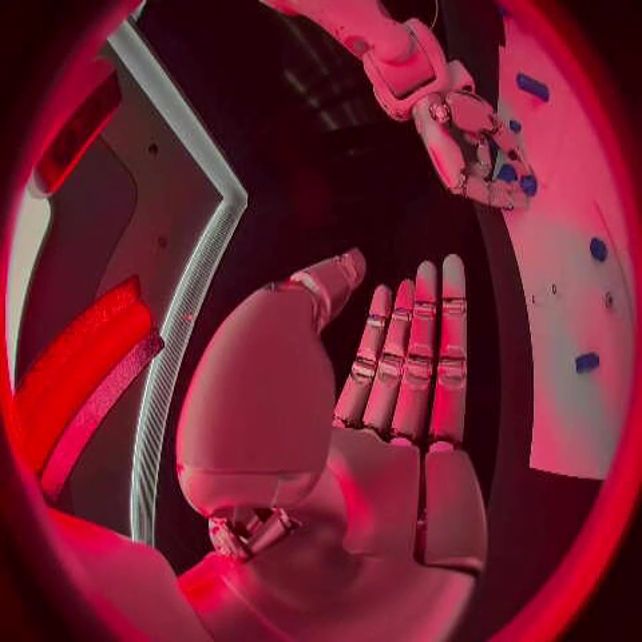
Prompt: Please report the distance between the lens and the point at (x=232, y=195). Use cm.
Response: About 137.4 cm from the camera.

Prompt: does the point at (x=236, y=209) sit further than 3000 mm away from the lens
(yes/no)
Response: No

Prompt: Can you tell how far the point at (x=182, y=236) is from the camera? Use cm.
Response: Looks like 109.7 cm.

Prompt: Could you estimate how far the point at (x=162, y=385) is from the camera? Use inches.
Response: Depth: 41.7 in.

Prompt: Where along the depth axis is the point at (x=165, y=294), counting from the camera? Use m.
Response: The camera is 1.053 m from the point at (x=165, y=294).

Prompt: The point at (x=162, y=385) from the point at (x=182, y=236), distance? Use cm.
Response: I get 95.2 cm.

